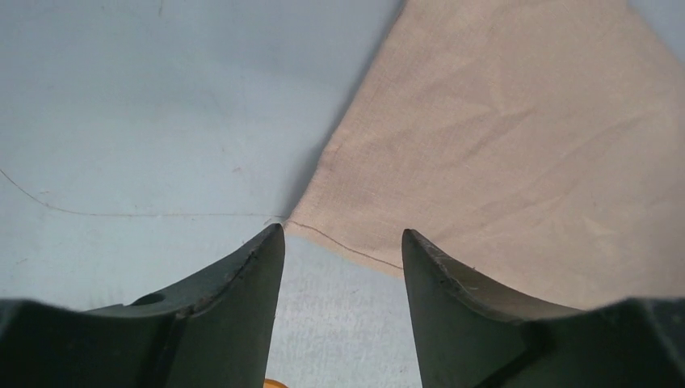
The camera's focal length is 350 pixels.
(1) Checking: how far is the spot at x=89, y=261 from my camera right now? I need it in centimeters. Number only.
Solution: 19.0
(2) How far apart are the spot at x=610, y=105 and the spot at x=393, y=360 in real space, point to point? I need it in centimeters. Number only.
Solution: 27.7
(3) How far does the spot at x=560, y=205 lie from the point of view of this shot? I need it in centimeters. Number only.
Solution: 29.6
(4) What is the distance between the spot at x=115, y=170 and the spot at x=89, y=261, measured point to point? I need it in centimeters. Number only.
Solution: 5.4
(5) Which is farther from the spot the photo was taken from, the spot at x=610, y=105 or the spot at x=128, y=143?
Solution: spot at x=610, y=105
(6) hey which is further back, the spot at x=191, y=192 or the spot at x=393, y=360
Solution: spot at x=393, y=360
